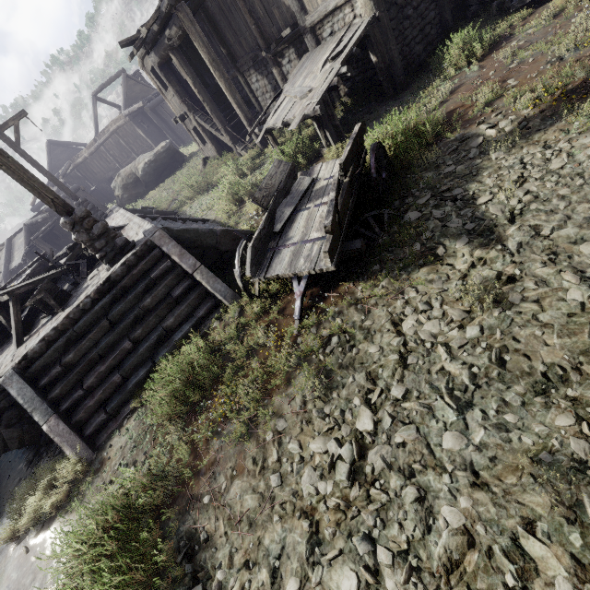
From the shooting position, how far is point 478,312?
305cm

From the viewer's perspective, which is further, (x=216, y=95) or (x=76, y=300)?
(x=216, y=95)

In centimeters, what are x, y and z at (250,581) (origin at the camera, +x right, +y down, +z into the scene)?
(-40, 255, 262)

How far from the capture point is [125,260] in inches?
234

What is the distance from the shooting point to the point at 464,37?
23.3 ft

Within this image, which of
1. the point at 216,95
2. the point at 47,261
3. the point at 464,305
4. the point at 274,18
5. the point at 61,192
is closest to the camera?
the point at 464,305

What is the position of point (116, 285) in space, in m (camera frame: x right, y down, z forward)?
(-3.61, -0.20, 5.96)

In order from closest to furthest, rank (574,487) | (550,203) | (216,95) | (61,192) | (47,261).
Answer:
(574,487) < (550,203) < (47,261) < (216,95) < (61,192)

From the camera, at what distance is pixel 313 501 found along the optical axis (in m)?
2.78

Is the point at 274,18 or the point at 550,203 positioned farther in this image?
the point at 274,18

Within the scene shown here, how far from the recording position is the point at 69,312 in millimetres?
5660

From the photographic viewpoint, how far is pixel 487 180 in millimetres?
4219

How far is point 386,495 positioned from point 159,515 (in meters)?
2.85

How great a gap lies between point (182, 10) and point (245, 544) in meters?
13.5

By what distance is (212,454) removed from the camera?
3762 millimetres

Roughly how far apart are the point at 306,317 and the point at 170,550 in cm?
309

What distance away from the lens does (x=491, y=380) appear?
2.63 meters

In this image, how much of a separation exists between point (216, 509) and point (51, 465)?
12.9 feet

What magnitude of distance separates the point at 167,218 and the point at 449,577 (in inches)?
398

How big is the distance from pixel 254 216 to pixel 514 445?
276 inches

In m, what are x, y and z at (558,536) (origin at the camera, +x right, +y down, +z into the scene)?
(1.68, 1.54, 1.88)

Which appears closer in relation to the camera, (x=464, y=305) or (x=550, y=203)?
(x=464, y=305)

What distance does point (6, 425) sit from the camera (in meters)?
5.59
